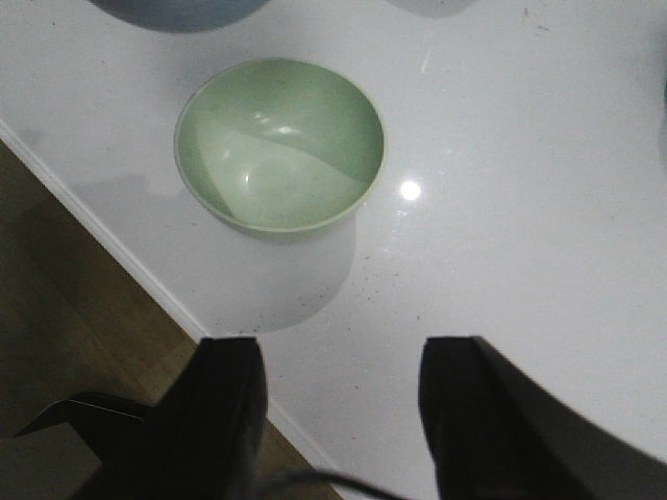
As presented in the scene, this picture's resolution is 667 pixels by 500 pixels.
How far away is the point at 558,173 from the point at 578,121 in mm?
59

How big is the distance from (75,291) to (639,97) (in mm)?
1068

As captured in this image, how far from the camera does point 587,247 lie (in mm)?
370

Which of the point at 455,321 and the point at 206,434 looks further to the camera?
the point at 455,321

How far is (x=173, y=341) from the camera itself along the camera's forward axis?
1.07m

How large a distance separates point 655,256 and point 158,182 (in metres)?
0.36

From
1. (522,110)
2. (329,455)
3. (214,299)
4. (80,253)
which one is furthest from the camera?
(80,253)

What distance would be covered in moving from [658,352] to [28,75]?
0.50 m

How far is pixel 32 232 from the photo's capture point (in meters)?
1.16

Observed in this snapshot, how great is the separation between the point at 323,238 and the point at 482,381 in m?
0.27

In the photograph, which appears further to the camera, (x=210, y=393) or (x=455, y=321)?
(x=455, y=321)

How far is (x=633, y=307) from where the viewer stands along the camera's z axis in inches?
13.86

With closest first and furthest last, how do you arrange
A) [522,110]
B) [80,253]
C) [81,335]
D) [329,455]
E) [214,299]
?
1. [329,455]
2. [214,299]
3. [522,110]
4. [81,335]
5. [80,253]

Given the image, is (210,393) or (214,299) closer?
(210,393)

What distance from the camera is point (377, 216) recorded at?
0.37 m

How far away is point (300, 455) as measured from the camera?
0.30 metres

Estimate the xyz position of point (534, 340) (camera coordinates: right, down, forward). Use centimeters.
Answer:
(13.3, 6.7, 33.8)

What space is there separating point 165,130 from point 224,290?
139mm

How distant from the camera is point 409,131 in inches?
15.97

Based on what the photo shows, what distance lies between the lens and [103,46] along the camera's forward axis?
1.394 feet

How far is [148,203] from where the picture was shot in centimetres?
36.4

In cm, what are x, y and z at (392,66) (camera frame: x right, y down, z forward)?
(5.3, -14.5, 43.5)

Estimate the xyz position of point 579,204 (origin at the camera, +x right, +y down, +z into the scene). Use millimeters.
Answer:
(186, -25, 386)
